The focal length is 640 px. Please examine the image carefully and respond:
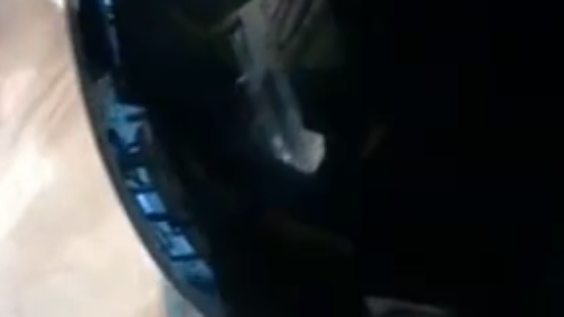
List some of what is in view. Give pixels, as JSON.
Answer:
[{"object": "black glossy utensil", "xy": [466, 100]}]

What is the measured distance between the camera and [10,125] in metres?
0.147

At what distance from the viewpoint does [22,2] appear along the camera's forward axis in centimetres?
13.9

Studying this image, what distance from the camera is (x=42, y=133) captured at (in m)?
0.149

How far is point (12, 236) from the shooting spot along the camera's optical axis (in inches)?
6.10

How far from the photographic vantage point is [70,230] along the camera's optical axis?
6.23 inches

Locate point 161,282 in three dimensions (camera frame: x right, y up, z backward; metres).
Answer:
(-0.032, -0.033, -0.169)

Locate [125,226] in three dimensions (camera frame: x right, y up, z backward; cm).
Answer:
(-4.0, -1.7, -16.1)

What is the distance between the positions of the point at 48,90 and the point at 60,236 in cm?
3.7

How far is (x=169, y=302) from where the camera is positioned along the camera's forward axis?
0.564 ft

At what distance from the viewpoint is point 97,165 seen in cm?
15.5

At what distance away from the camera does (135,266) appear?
0.165m
